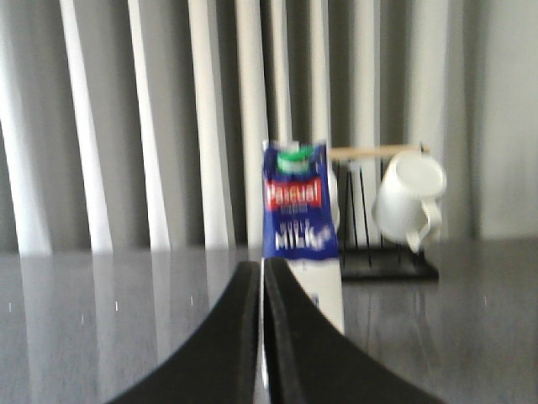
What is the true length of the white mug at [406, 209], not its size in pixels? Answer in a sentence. The length of the white mug at [406, 209] is about 12.9cm.
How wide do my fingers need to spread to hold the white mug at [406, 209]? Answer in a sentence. Edge to edge, the white mug at [406, 209] spans 8.5cm.
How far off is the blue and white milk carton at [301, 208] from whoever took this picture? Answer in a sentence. The distance from the camera to the blue and white milk carton at [301, 208] is 34.9cm.
